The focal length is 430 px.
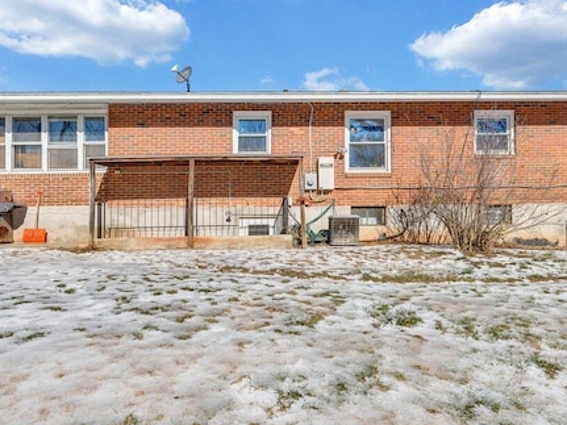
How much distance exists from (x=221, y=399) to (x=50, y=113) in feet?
33.7

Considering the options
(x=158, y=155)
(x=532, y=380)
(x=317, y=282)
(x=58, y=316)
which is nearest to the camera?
(x=532, y=380)

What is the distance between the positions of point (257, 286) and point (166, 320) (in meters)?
1.56

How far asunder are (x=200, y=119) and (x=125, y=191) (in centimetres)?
248

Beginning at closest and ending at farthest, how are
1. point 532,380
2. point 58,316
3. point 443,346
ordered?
1. point 532,380
2. point 443,346
3. point 58,316

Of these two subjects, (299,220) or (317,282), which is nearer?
(317,282)

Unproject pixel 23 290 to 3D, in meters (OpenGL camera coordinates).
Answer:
(-2.69, -0.79, -4.49)

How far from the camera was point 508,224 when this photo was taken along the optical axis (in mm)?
8106

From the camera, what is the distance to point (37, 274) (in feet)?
18.0

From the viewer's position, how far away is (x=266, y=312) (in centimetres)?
369

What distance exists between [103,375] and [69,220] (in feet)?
28.9

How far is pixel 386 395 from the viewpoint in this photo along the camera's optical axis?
2.26 m

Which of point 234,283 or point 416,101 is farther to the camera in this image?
point 416,101

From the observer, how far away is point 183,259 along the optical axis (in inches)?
280

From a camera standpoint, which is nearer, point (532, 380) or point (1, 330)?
point (532, 380)

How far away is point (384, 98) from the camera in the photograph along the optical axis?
1021 centimetres

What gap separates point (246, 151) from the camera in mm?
10491

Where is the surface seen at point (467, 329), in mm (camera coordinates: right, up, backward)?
(1400, -886, -3321)

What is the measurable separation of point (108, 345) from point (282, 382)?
1222 millimetres

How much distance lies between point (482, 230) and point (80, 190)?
348 inches

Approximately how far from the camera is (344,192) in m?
10.4

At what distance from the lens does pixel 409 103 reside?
10.5m

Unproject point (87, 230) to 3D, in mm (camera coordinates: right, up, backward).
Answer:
(-4606, -420, -10169)
